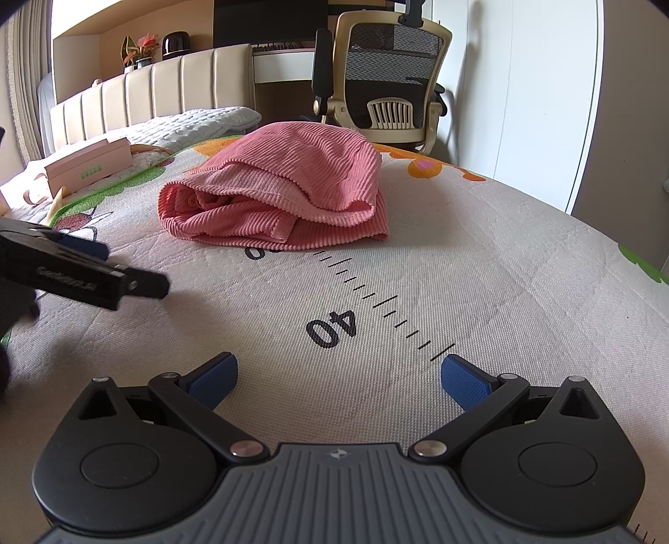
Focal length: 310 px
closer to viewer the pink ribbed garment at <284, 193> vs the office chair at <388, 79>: pink ribbed garment
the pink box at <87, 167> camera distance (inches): 17.2
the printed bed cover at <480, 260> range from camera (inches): 8.7
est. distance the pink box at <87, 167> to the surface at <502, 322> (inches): 27.7
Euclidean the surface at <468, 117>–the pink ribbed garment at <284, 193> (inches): 42.8
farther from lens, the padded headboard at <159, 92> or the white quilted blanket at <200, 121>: padded headboard
